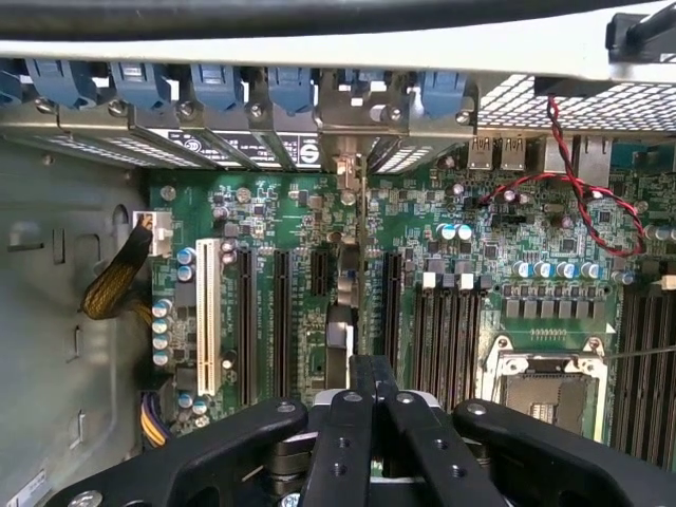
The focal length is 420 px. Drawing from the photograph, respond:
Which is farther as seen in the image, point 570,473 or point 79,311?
point 79,311

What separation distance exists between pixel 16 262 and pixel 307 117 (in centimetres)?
11.3

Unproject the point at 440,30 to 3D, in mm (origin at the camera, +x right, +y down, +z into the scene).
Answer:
(20, -44, 80)

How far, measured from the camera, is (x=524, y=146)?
218mm

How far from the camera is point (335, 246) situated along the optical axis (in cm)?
23.6

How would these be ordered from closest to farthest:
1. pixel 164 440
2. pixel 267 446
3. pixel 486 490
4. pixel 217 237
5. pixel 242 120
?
pixel 486 490
pixel 267 446
pixel 242 120
pixel 164 440
pixel 217 237

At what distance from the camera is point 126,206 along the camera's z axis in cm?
22.0

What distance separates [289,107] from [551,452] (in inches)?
4.13

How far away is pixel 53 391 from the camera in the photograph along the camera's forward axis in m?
0.17

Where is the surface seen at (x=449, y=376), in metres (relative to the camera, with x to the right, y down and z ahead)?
(0.065, 0.069, 0.242)

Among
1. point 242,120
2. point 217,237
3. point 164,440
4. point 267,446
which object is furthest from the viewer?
point 217,237

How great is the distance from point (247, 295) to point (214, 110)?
0.421ft

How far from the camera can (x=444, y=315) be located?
0.24 metres

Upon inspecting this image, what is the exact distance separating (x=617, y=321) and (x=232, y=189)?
23.9cm

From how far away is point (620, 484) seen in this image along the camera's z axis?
0.07 meters

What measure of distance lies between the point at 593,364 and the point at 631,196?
3.96 inches

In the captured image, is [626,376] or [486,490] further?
[626,376]

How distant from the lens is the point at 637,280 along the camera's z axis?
240 mm

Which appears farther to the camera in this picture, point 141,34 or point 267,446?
point 267,446

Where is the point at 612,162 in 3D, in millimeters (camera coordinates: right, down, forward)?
(153, -54, 229)

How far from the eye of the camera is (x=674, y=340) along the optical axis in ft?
0.81

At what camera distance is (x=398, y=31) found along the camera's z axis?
8.0cm

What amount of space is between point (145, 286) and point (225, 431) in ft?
0.54
